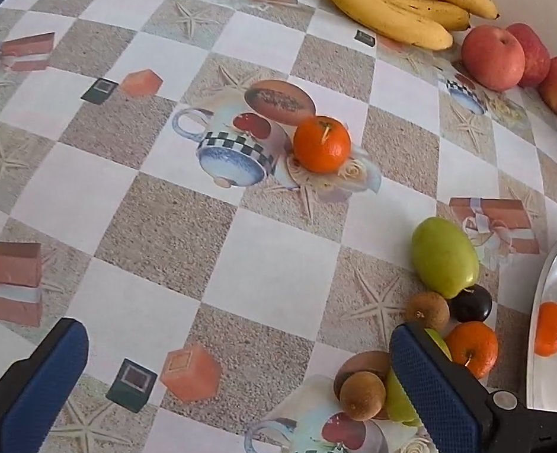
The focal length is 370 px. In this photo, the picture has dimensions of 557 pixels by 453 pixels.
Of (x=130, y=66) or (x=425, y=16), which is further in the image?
(x=425, y=16)

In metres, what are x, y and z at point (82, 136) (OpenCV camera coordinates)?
(-0.130, -0.060, 0.214)

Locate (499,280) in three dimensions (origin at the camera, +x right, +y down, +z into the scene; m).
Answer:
(0.169, 0.042, 0.238)

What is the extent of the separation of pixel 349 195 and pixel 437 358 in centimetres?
15.8

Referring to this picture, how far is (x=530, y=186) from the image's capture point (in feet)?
0.934

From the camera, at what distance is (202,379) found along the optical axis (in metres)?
0.173

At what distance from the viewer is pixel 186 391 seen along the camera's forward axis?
16.9cm

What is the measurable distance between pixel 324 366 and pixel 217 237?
0.095m

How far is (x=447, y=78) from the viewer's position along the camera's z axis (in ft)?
1.031

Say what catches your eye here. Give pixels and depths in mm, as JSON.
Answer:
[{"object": "worktop", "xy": [165, 224], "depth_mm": 203}]

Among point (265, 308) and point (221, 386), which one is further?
point (265, 308)

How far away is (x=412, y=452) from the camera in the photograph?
0.177 meters

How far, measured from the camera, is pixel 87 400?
6.08 inches

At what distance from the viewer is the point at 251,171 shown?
0.753 ft

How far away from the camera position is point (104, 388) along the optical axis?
159mm

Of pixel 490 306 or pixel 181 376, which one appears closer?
pixel 181 376

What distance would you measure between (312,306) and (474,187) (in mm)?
172

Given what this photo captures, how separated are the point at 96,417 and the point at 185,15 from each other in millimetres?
314
